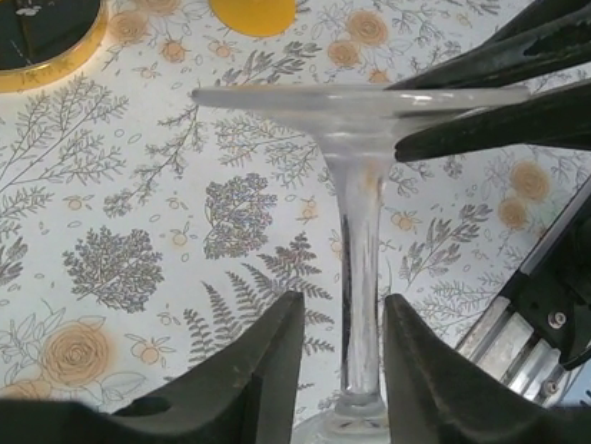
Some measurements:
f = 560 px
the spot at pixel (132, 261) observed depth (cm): 38.5
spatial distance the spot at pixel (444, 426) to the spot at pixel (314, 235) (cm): 35.7
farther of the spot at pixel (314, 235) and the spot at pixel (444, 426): spot at pixel (314, 235)
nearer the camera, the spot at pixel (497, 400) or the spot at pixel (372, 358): spot at pixel (497, 400)
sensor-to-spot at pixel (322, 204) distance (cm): 43.2
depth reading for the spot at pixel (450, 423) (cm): 6.5
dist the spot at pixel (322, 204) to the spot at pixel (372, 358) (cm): 30.3
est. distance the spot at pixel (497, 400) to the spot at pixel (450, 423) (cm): 1.6
